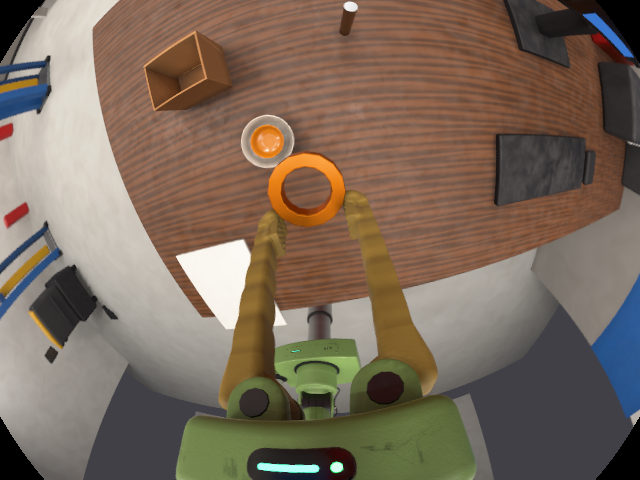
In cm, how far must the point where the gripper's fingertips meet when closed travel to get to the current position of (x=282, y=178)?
3.9

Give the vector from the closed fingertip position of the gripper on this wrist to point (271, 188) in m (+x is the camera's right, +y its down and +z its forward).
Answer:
(-0.030, -0.018, -0.019)

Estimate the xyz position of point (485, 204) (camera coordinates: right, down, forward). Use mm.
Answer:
(504, -108, 533)

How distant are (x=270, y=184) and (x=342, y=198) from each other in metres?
0.053

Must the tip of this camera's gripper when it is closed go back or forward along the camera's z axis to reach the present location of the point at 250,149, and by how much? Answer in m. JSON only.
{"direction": "forward", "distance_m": 0.292}

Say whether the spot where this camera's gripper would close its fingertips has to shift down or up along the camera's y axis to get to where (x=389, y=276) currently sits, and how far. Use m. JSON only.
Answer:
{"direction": "down", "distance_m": 0.034}

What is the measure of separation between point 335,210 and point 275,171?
2.05 inches

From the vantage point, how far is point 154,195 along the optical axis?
1.746 feet

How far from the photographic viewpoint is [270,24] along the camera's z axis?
1.051 ft

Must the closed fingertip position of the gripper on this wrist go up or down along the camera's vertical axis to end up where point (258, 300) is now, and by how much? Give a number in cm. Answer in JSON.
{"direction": "down", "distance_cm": 4.5}

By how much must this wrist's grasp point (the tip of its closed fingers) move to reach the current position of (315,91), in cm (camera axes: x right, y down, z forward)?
(-0.5, -31.0, 24.0)

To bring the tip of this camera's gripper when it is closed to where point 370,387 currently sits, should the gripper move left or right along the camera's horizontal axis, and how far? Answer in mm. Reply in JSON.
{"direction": "right", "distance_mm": 17}

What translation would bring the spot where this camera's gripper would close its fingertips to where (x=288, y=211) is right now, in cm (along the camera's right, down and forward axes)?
(-1.9, -0.2, -1.0)

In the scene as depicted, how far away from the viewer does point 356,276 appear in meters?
0.667

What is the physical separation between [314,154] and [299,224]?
0.178 feet

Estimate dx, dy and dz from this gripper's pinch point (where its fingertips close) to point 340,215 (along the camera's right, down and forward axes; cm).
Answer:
(5.8, -4.4, 39.4)

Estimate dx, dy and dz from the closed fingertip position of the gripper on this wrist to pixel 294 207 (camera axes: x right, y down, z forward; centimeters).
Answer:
(-1.5, -0.6, -0.3)

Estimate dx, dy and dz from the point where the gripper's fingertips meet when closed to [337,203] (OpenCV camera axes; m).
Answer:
(0.018, -0.007, -0.013)

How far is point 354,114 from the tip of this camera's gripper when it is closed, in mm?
383

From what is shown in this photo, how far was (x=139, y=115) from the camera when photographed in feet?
1.329
